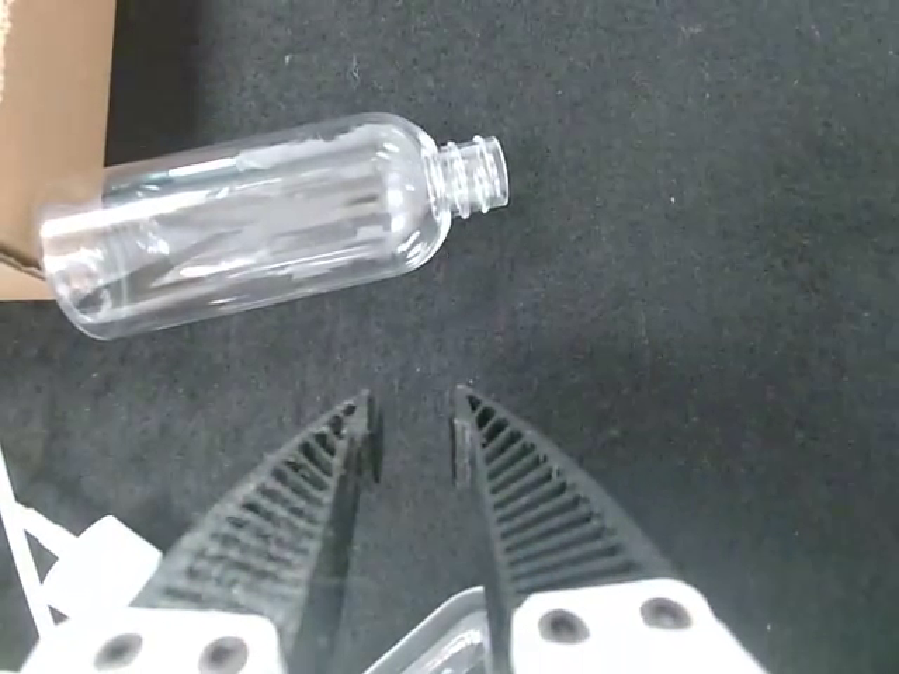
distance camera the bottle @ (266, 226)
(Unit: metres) 0.152 metres
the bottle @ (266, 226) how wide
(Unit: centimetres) 4.0 centimetres
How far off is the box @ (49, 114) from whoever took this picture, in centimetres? 16.4 centimetres
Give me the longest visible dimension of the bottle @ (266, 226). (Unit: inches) 4.4 inches
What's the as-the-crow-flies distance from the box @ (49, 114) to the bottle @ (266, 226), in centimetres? 6.7 centimetres
